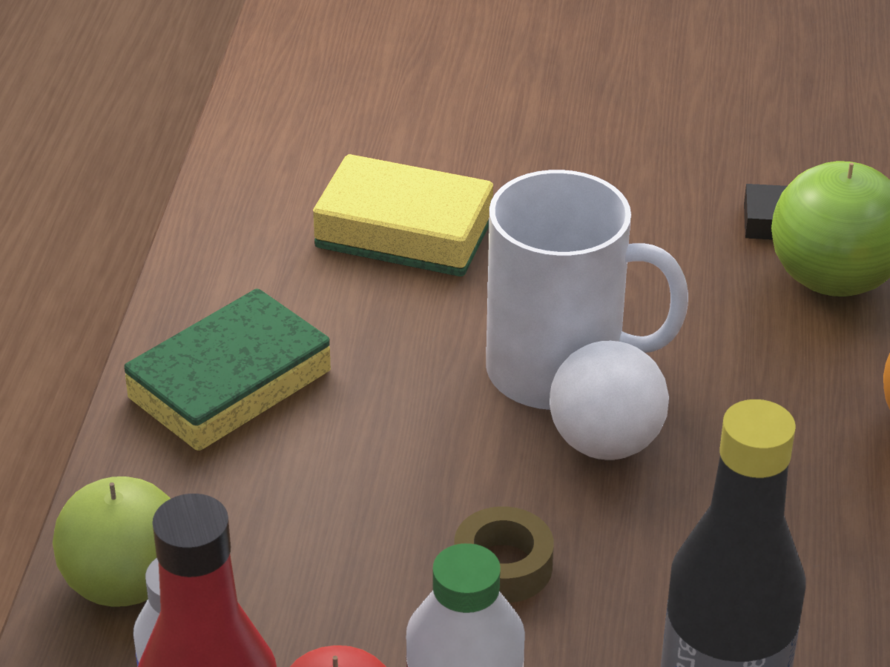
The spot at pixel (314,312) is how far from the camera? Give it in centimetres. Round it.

130 cm

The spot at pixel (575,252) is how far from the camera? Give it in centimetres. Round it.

116 cm

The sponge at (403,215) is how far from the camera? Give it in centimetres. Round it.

133 cm

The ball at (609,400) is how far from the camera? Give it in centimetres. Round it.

116 cm

